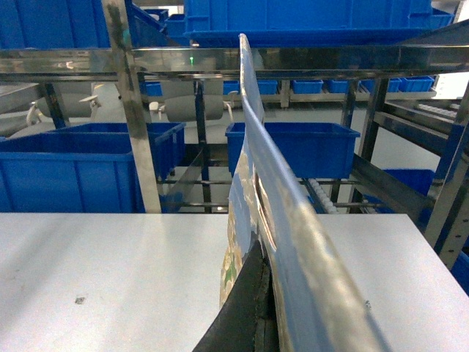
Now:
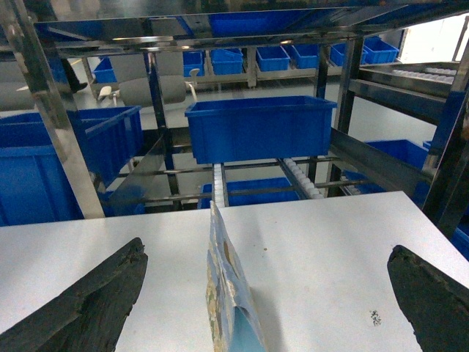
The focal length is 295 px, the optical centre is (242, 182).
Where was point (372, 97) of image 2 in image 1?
[395, 130]
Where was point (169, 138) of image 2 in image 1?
[207, 153]
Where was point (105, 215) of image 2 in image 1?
[162, 211]
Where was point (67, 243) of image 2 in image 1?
[133, 230]
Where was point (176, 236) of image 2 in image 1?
[217, 232]
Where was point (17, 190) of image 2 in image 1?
[96, 186]
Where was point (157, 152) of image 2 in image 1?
[197, 164]
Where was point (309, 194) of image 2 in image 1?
[327, 211]
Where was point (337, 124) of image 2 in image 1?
[361, 150]
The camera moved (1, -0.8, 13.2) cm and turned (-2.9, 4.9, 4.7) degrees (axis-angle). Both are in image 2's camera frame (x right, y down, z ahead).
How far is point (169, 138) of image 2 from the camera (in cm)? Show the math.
In image 1: (207, 153)
Lens distortion: small
Without the rotation = (207, 153) rotated by (2.9, -4.9, -4.7) degrees = (178, 141)
Disparity in x = 178 - 169 = 9 px, too small to triangulate
Depth by eye ≈ 121.4 cm
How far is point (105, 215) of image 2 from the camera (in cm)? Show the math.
In image 1: (162, 211)
Lens distortion: small
Without the rotation = (162, 211) rotated by (2.9, -4.9, -4.7) degrees = (137, 204)
Disparity in x = 137 - 105 = 32 px
Pixels from centre = 137 - 242 = -105 px
Depth = (focal length · move right - pixels from centre · move ahead) / disparity = (295 · 1 - (-105) · 13.2) / 32 = (295 - (-1386)) / 32 = 1681 / 32 = 52.5 cm
